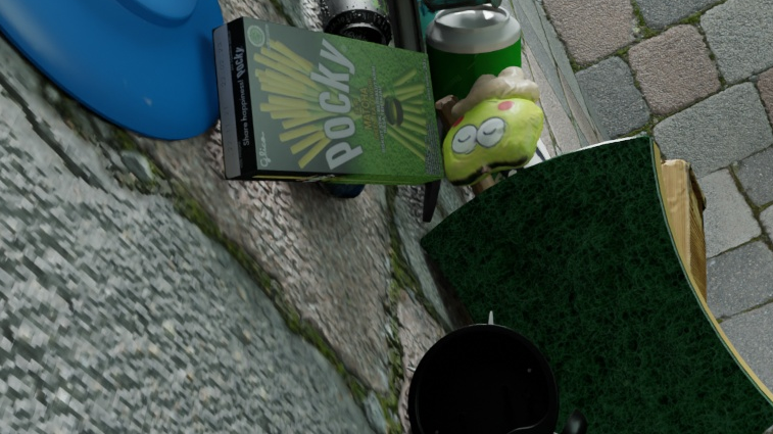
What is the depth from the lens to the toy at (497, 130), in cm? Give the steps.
Opposite edges: (480, 75), (480, 192)
Actual size across the line of sight ≈ 9.4 cm
Size in the image = 192 - 75 = 117 px
Focal length ≈ 940 px
Distance from the camera = focal length * actual size / size in the image = 940 * 9.4 / 117 = 75.5 cm
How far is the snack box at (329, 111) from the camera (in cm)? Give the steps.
Opposite edges: (218, 104), (434, 104)
Actual size across the line of sight ≈ 12.3 cm
Size in the image = 434 - 218 = 216 px
Distance from the camera = focal length * actual size / size in the image = 940 * 12.3 / 216 = 53.5 cm
